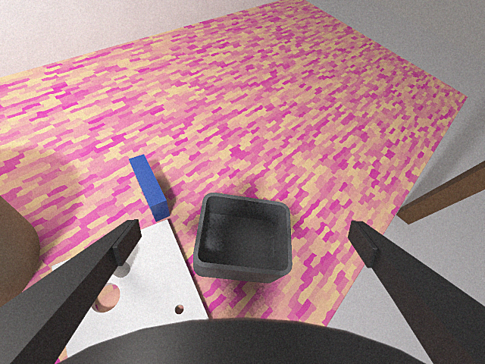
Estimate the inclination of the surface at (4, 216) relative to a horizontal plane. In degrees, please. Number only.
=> 84
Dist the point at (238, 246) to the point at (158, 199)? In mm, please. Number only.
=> 141
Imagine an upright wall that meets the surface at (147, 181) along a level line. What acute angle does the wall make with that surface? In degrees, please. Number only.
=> 90
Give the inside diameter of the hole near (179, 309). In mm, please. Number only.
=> 11
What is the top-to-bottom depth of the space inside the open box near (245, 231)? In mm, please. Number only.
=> 62
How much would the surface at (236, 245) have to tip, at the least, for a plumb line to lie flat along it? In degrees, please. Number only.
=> 90
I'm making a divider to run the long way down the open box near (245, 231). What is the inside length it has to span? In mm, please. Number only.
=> 116
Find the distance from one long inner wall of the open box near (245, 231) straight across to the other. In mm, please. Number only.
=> 92
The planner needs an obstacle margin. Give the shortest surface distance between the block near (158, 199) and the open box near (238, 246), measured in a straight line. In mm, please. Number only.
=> 50
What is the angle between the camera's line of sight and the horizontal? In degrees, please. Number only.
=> 57
